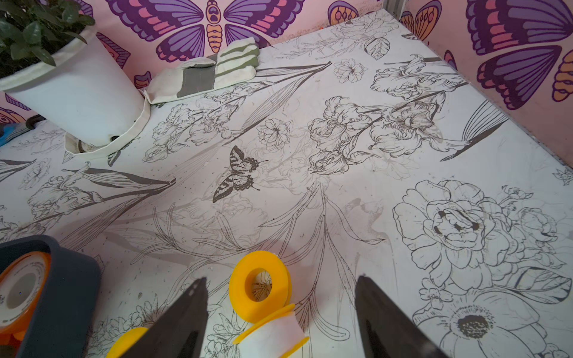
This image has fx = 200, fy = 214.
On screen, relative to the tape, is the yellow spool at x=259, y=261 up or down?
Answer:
up
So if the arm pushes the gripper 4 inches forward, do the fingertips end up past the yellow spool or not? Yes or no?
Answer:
yes
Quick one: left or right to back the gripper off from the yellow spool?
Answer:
right
